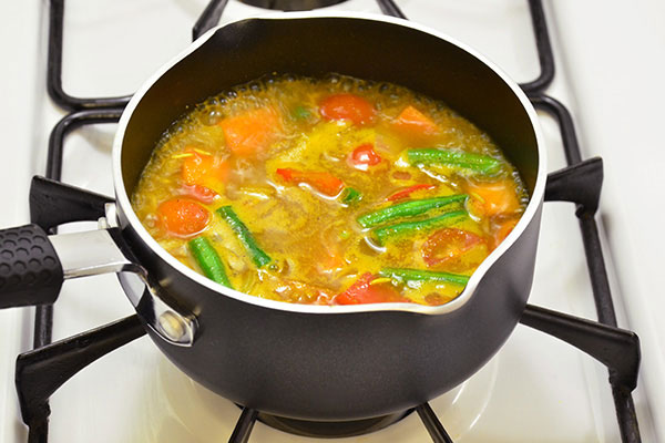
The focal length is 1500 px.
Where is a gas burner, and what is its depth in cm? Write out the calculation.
Position in the image: (330, 425)
Edges: (261, 421), (412, 411)
Size in pixels = sqrt((412 - 261)**2 + (421 - 411)**2) = 151 px
Physical size ~ 6.7 cm
Depth = focal length * physical size / size in pixels = 1500 * 6.7 / 151 = 66.6 cm
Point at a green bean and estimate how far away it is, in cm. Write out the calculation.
Position in the image: (407, 209)
Edges: (358, 222), (467, 195)
Size in pixels = sqrt((467 - 358)**2 + (222 - 195)**2) = 112 px
Physical size ~ 5.0 cm
Depth = focal length * physical size / size in pixels = 1500 * 5.0 / 112 = 67.0 cm
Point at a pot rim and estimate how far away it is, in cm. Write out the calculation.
Position in the image: (318, 307)
Edges: (112, 171), (541, 191)
Size in pixels = sqrt((541 - 112)**2 + (191 - 171)**2) = 429 px
Physical size ~ 16.9 cm
Depth = focal length * physical size / size in pixels = 1500 * 16.9 / 429 = 59.1 cm
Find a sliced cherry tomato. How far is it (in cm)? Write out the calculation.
Position in the image: (368, 292)
Edges: (335, 297), (397, 291)
Size in pixels = sqrt((397 - 335)**2 + (297 - 291)**2) = 62 px
Physical size ~ 2.6 cm
Depth = focal length * physical size / size in pixels = 1500 * 2.6 / 62 = 62.9 cm
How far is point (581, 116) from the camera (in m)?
0.778
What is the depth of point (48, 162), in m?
0.745
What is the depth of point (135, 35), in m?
0.833
